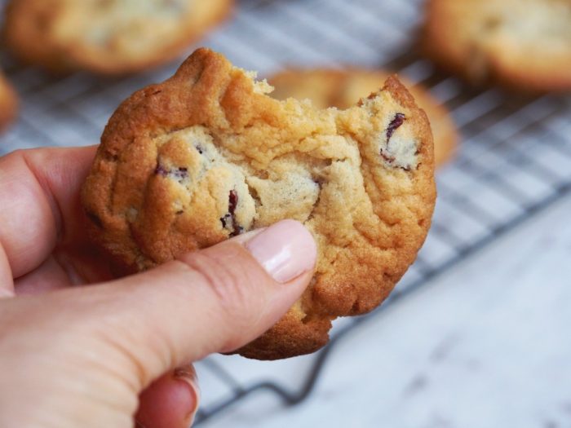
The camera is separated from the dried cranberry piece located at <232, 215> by 246 millimetres.
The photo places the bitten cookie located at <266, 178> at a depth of 252 millimetres.
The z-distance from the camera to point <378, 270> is 253 millimetres.
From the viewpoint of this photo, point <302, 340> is 252 millimetres away.
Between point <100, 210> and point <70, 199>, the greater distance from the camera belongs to point <70, 199>.
